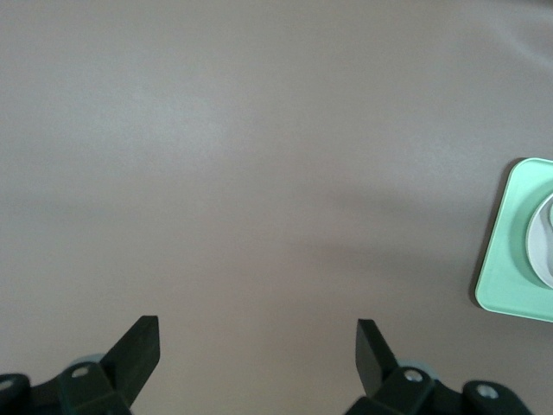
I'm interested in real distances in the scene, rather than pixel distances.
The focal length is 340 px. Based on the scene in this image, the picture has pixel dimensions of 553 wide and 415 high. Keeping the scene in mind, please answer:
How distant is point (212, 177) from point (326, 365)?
0.385 m

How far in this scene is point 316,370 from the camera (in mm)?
597

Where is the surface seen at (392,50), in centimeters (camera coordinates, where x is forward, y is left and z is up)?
(52.2, -17.8, 25.2)

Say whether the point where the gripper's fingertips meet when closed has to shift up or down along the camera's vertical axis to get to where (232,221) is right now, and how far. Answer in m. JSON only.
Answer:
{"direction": "up", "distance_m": 0.045}

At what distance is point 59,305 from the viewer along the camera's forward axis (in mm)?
577

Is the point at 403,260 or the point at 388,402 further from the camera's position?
the point at 403,260

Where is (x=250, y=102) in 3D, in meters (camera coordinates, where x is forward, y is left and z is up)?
(0.532, 0.046, 0.173)

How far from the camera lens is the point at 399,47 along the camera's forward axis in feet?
1.711

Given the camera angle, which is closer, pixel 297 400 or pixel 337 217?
pixel 337 217

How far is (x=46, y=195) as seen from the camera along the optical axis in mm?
550

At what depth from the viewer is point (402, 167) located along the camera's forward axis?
0.547m

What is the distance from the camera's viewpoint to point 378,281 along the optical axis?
1.883ft

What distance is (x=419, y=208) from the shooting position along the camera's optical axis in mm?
557

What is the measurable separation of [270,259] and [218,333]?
16.2 centimetres

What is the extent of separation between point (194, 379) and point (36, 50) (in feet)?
1.980

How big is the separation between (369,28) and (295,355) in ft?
1.825

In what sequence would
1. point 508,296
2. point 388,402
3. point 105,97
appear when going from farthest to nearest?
1. point 508,296
2. point 105,97
3. point 388,402

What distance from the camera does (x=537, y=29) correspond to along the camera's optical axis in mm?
519

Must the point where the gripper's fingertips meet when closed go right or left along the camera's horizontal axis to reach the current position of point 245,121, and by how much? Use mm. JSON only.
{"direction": "left", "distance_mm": 43}

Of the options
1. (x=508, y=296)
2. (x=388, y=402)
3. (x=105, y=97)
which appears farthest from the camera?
(x=508, y=296)

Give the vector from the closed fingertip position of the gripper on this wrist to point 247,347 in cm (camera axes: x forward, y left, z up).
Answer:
(42.5, 4.6, -17.8)

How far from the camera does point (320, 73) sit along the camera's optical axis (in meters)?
0.526

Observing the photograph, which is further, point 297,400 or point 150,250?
point 297,400

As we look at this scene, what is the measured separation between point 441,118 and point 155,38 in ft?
1.538

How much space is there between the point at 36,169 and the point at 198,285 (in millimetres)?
326

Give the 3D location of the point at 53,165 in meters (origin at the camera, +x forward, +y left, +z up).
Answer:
(0.544, 0.370, 0.075)

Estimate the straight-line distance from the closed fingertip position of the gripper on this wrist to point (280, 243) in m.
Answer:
0.399
